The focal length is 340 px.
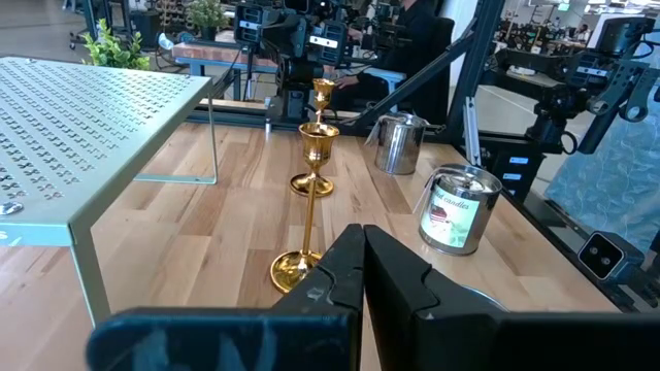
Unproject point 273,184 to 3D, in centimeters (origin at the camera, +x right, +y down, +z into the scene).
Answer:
(-8.9, -0.5, 51.3)

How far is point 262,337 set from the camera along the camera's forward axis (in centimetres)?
3.6

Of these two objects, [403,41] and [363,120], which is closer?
[363,120]

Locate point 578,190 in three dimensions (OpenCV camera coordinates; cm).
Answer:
(176.0, 1.1, 236.8)

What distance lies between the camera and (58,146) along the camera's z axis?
0.214 m

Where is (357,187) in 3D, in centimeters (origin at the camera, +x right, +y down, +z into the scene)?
(4.1, -0.2, 54.2)

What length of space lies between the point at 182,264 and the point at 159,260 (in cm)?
2.4

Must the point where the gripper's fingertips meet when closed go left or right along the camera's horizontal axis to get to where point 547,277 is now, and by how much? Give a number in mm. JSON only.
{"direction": "right", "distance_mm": 246}

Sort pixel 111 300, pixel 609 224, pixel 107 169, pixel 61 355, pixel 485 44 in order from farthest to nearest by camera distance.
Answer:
pixel 609 224 > pixel 485 44 > pixel 111 300 > pixel 61 355 > pixel 107 169

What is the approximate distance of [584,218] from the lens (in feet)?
7.591

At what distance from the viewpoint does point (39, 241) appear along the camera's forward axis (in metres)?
0.150

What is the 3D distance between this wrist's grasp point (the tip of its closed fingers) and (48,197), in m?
0.162

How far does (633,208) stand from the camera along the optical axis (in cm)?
204.8

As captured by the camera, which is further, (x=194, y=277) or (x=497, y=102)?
(x=497, y=102)

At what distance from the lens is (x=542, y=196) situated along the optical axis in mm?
2648

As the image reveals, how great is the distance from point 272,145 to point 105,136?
41.7 cm

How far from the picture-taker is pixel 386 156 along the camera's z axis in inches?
23.55

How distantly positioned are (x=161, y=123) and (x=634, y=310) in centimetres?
50.4

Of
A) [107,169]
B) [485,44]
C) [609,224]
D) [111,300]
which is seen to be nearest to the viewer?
[107,169]

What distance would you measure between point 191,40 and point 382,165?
5.262 ft

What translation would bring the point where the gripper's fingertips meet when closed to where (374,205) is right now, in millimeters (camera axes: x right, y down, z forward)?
(53, 6, 386)

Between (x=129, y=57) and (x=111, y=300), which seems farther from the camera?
(x=129, y=57)

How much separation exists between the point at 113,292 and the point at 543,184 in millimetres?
3061

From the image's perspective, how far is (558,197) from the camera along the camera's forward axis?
99.07 inches

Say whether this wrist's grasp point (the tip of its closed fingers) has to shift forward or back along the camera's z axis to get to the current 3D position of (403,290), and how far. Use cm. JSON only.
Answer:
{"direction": "back", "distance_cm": 4.5}

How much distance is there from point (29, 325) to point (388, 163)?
0.503 metres

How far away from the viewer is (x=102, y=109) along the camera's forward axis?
0.921 feet
